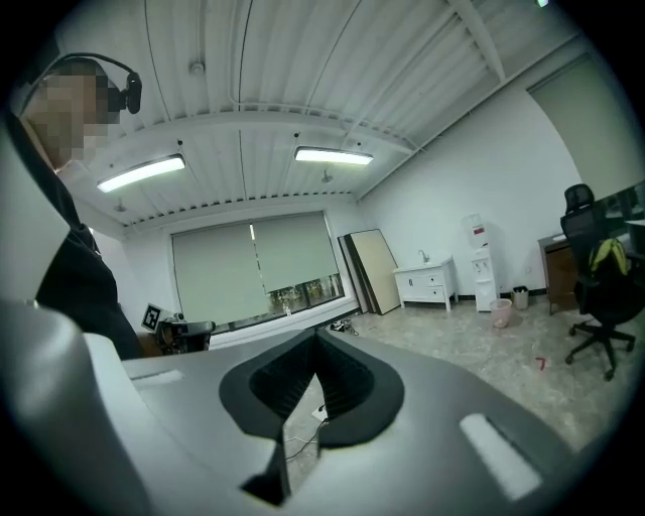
Question: Report the depth value at the cabinet at [428, 283]. I need it in feet. It may not be in the frame, in which case answer 'n/a'.
Answer: Approx. 7.3 feet.

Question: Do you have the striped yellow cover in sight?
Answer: Nope.

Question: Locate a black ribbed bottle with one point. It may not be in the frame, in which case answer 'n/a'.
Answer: n/a

Question: how far is it the point at [338, 277] to the point at [330, 305]
I need it in feet.
Answer: Approx. 2.5 feet.

Question: dist the point at [429, 211] to the point at [326, 229] (feet)?
Answer: Approx. 7.7 feet.

